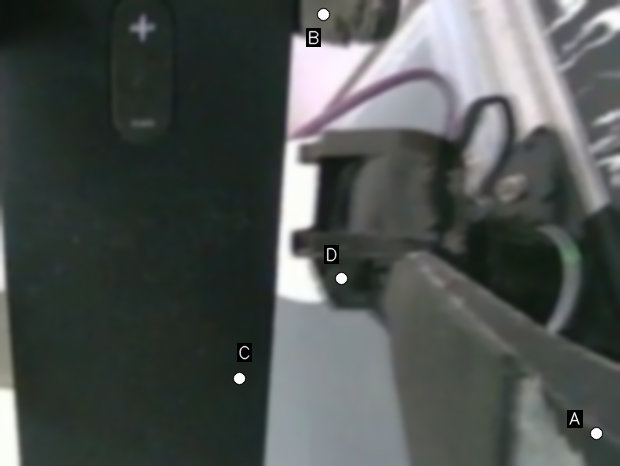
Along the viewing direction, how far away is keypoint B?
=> 4.7 in.
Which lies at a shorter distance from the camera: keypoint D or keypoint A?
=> Keypoint A.
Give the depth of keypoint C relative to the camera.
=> 5.7 in.
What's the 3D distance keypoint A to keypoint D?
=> 14.5 in.
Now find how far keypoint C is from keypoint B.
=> 2.1 in.
